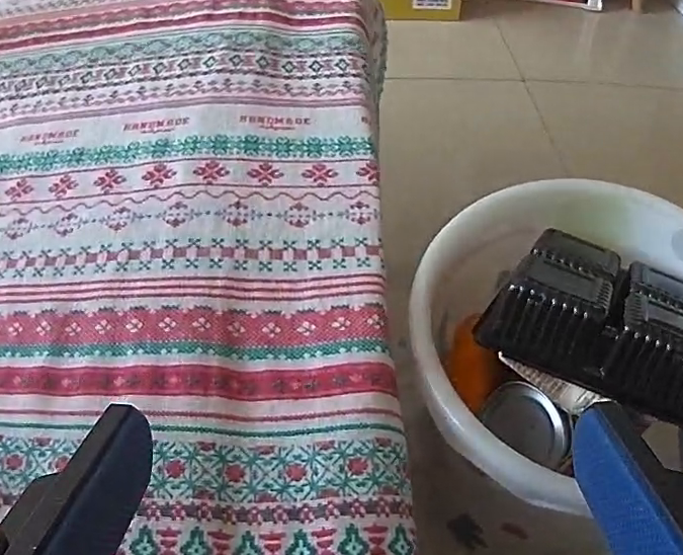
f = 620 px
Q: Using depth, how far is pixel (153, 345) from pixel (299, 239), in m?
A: 0.087 metres
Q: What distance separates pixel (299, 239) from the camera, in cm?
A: 29.2 centimetres
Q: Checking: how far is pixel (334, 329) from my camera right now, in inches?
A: 10.1 inches
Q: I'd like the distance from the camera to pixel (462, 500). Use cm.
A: 32.1 centimetres
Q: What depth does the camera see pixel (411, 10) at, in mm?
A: 1086 millimetres
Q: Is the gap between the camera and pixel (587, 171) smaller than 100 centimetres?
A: yes
